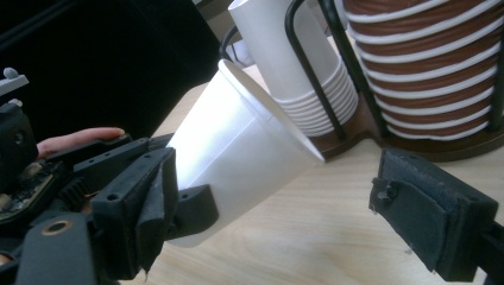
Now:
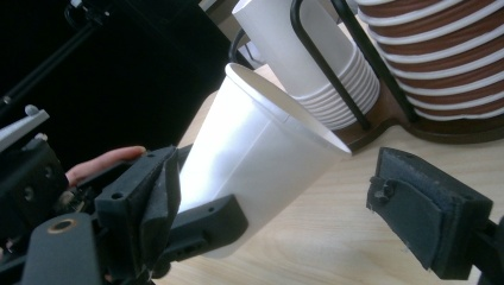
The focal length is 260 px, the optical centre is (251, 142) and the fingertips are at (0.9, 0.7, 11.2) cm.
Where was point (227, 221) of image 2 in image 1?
[199, 210]
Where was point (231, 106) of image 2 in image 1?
[219, 97]
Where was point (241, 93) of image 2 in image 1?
[231, 88]
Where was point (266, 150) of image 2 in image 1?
[246, 147]
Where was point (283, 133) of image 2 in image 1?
[265, 132]
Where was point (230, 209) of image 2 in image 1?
[203, 198]
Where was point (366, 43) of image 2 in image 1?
[351, 57]
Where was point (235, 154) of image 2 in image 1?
[216, 147]
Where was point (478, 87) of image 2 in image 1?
[443, 111]
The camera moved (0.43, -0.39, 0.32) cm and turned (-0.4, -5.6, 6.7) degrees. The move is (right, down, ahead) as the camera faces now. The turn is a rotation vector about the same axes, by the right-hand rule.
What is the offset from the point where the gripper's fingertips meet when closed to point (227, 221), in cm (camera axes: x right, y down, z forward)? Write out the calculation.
In image 1: (199, 210)
Lens distortion: small
Without the rotation = (199, 210) rotated by (0.4, 5.6, -6.7) degrees = (233, 211)
Disparity in y = 211 − 221 = -10 px
Pixels from centre = 211 − 142 = 69 px
Depth = (focal length × move down − pixels from centre × move ahead) ÷ disparity = (260 × (-0.39) − 69 × 0.32) ÷ (-10) = (-101.4 − 22.08) ÷ (-10) = -123.48 ÷ (-10) = 12.3 cm
Right of the camera = (x − centre x) × depth ÷ focal length = (227 − 251) × 12.3 ÷ 260 = -1.1 cm
Down from the camera = (y − centre y) × depth ÷ focal length = (221 − 142) × 12.3 ÷ 260 = 3.7 cm
Offset = (right, down, depth) − fingertips = (-1.1, 3.7, 12.3) − (0.9, 0.7, 11.2) = (-2.0, 3.0, 1.1) cm
Between the fingers? no
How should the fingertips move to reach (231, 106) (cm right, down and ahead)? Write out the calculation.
In image 1: (219, 97)
Lens distortion: small
Without the rotation = (219, 97) rotated by (0.4, 5.6, -6.7) degrees = (239, 98)
Disparity in x = 239 − 231 = 8 px, too small to triangulate
Estimated depth ≈ 11.5 cm
Right of the camera = (x − centre x) × depth ÷ focal length = (231 − 251) × 11.5 ÷ 260 = -0.9 cm
Down from the camera = (y − centre y) × depth ÷ focal length = (106 − 142) × 11.5 ÷ 260 = -1.6 cm
Offset = (right, down, depth) − fingertips = (-0.9, -1.6, 11.5) − (0.9, 0.7, 11.2) = (-1.8, -2.3, 0.3) cm
Between the fingers? no
